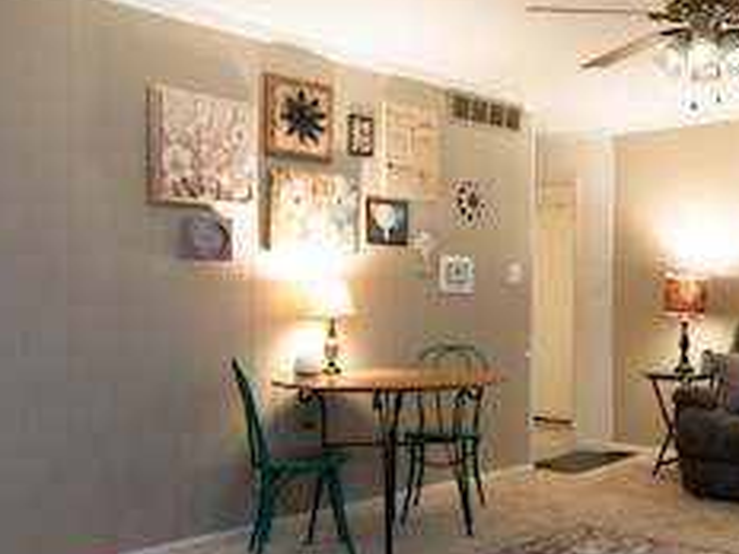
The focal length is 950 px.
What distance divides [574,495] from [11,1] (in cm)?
355

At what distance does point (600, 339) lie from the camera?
22.3 ft

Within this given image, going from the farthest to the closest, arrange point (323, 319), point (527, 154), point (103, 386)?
point (527, 154)
point (323, 319)
point (103, 386)

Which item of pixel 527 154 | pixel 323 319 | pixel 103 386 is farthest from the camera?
pixel 527 154

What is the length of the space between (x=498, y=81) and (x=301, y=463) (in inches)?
105

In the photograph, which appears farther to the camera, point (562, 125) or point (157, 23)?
point (562, 125)

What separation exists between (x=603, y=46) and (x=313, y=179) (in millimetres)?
1593

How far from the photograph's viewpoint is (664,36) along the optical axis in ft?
11.2

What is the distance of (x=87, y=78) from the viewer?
13.9ft

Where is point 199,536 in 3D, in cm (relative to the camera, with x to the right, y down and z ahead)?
(-73, 119, 449)

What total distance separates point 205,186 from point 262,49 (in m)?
0.76

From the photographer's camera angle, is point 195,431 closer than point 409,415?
Yes

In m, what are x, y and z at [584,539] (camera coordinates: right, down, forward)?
(1.00, 1.22, 4.21)

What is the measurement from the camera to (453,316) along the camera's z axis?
560 centimetres

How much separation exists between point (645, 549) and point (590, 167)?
11.7 feet

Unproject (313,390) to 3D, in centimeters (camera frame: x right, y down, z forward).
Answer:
(-22, 52, 440)

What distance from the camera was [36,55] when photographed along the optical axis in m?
4.10

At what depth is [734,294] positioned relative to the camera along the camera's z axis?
603cm

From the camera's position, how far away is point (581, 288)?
6.94 metres

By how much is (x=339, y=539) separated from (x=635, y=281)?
3.18 metres

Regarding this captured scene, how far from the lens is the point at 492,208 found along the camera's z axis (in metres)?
5.82

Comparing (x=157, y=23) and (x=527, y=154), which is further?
(x=527, y=154)

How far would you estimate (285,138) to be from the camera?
481 centimetres
